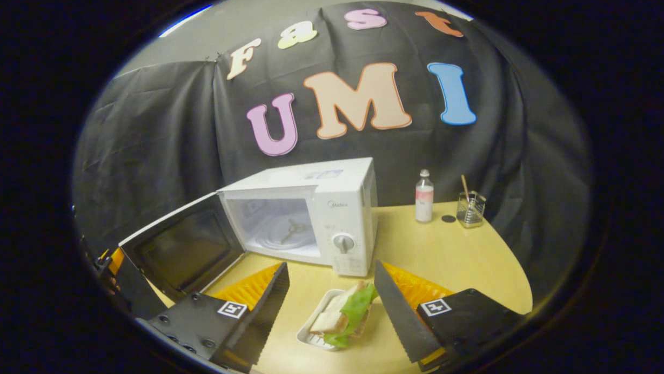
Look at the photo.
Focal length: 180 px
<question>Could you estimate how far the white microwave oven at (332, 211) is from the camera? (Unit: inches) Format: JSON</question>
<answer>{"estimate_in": 11.7}</answer>
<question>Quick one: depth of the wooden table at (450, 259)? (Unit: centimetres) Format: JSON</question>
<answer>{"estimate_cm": 30.8}</answer>
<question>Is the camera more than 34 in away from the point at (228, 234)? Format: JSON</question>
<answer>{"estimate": false}</answer>
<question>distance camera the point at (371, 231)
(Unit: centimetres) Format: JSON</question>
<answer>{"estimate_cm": 37.3}</answer>
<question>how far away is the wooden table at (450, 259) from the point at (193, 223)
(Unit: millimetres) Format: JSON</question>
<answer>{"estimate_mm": 652}</answer>
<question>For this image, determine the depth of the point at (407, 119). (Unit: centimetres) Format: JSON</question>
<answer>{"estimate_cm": 52.1}</answer>
